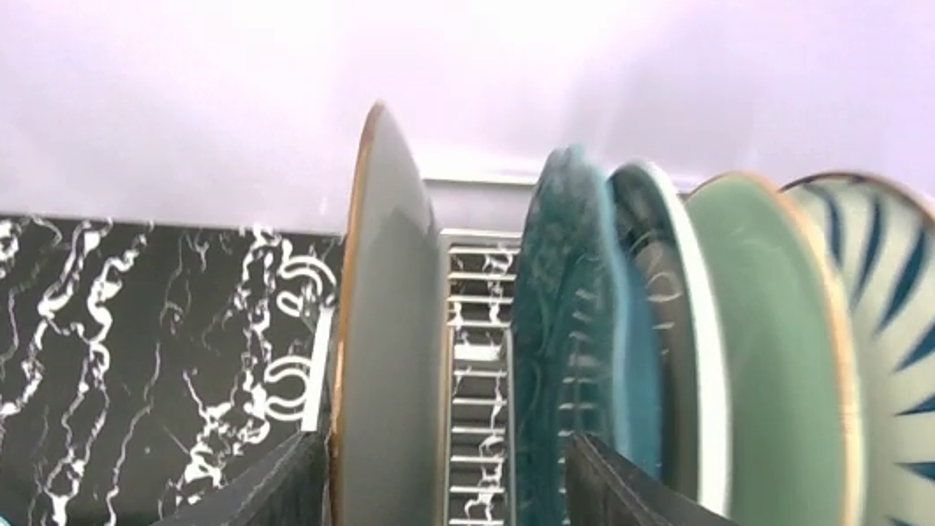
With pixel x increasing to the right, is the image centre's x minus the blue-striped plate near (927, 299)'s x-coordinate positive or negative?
negative
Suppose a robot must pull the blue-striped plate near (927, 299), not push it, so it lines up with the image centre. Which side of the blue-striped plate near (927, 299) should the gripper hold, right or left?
left
